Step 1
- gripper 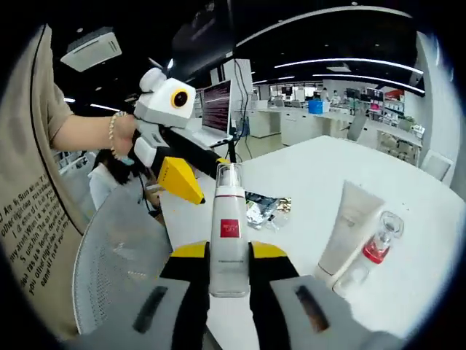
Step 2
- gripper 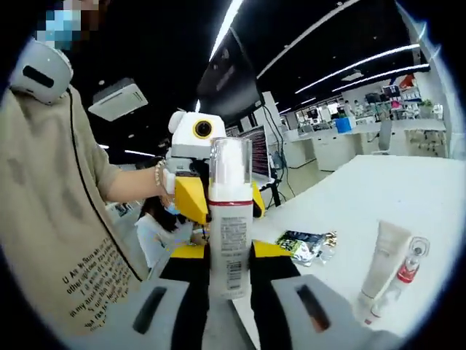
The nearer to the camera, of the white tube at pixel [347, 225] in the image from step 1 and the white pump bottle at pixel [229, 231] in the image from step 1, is the white pump bottle.
